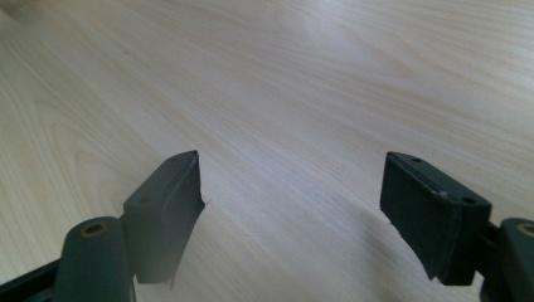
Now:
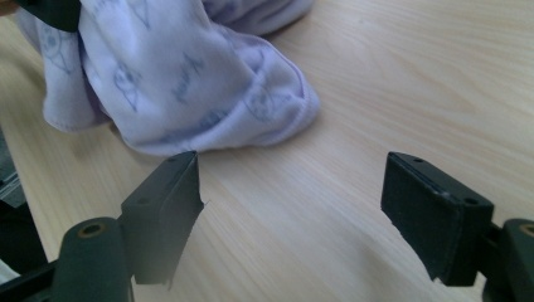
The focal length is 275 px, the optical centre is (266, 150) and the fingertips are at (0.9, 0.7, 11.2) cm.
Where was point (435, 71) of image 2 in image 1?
[376, 38]
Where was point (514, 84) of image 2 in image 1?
[449, 49]
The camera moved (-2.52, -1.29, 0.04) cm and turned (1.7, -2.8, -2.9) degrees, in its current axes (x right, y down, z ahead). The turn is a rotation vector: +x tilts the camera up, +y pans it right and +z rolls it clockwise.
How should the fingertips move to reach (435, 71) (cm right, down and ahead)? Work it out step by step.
In image 1: (376, 38)
Lens distortion: small
Corrected for the turn = (376, 38) rotated by (-1.7, 2.8, 2.9) degrees = (396, 51)
Parallax in x = 396 - 435 = -39 px
Pixels from centre = 396 - 266 = 130 px
Depth = (focal length * move right - pixels from centre * move ahead) / parallax = (275 * (-2.52) - 130 * 0.04) / (-39) = (-693 - 5.2) / (-39) = -698.2 / (-39) = 17.9 cm
Right of the camera = (x - centre x) * depth / focal length = (435 - 266) * 17.9 / 275 = 11.0 cm
Down from the camera = (y - centre y) * depth / focal length = (71 - 150) * 17.9 / 275 = -5.1 cm
From the fingertips = (right, down, depth) - fingertips = (11.0, -5.1, 17.9) - (0.9, 0.7, 11.2) = (10.1, -5.8, 6.7) cm
If I closed now, would that point be between the fingertips? no
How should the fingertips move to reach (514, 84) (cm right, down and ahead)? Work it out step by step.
In image 1: (449, 49)
Lens distortion: small
Corrected for the turn = (449, 49) rotated by (-1.7, 2.8, 2.9) degrees = (472, 65)
Parallax in x = 472 - 514 = -42 px
Pixels from centre = 472 - 266 = 206 px
Depth = (focal length * move right - pixels from centre * move ahead) / parallax = (275 * (-2.52) - 206 * 0.04) / (-42) = (-693 - 8.24) / (-42) = -701.24 / (-42) = 16.7 cm
Right of the camera = (x - centre x) * depth / focal length = (514 - 266) * 16.7 / 275 = 15.1 cm
Down from the camera = (y - centre y) * depth / focal length = (84 - 150) * 16.7 / 275 = -4.0 cm
From the fingertips = (right, down, depth) - fingertips = (15.1, -4.0, 16.7) - (0.9, 0.7, 11.2) = (14.2, -4.7, 5.5) cm
If I closed now, would that point be between the fingertips? no
